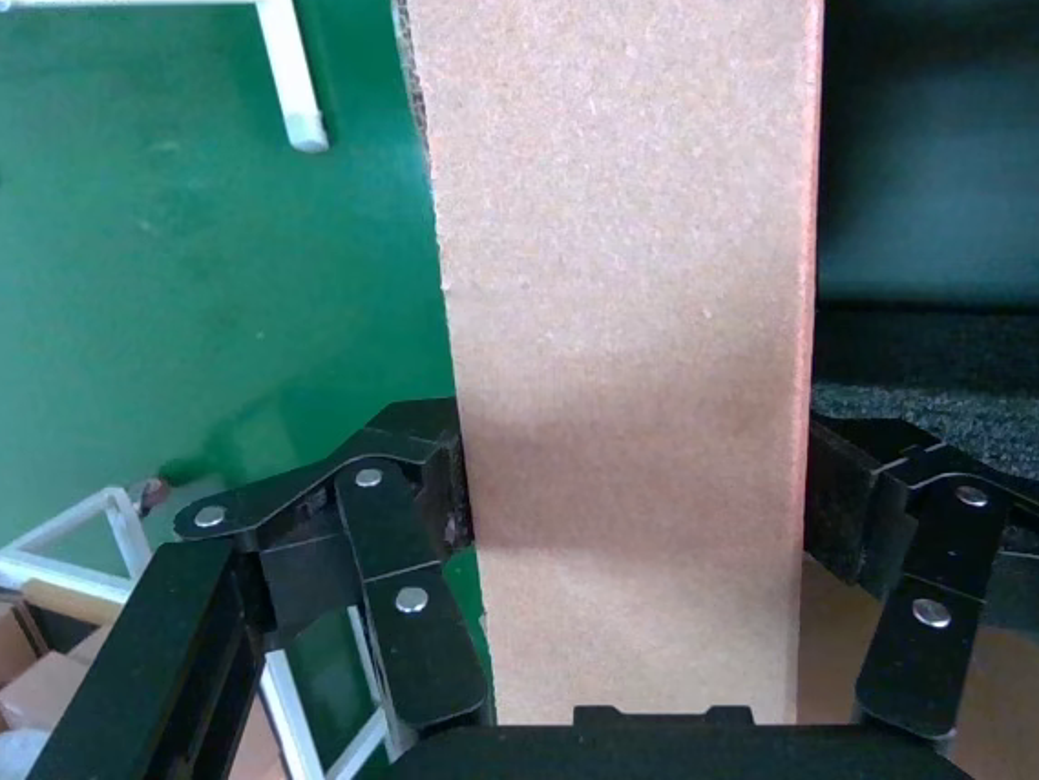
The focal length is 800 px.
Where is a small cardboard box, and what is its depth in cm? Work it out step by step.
Pixel: (623, 267)
Edge pixels: (448, 313), (813, 313)
Apparent span = 813 - 448 = 365 px
Actual span ≈ 5.8 cm
Distance from the camera = focal length · actual span / apparent span = 800 · 5.8 / 365 = 12.7 cm
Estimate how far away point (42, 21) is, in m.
1.488
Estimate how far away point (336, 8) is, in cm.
122.1
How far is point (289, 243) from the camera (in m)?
1.467
